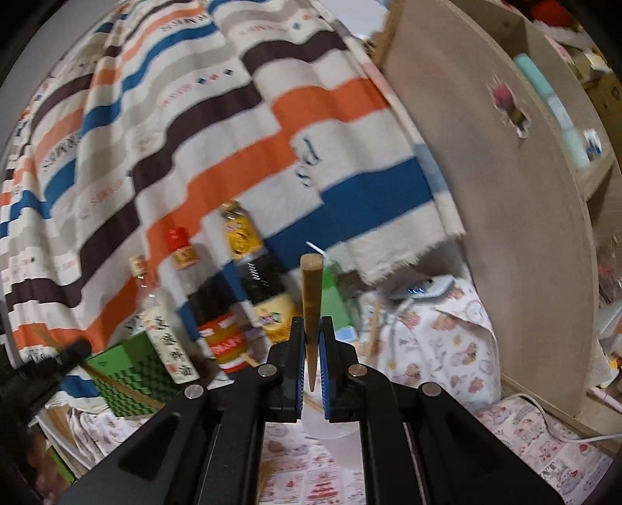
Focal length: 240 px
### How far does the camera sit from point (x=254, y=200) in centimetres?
~34.7 centimetres

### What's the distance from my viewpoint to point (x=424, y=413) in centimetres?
~6.2 centimetres

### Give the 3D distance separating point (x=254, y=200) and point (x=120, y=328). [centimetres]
~43.2 centimetres

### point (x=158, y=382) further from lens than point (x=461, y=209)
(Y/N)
Y

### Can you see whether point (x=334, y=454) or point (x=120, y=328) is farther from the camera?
point (x=120, y=328)

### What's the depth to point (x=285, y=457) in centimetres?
~28.9 centimetres

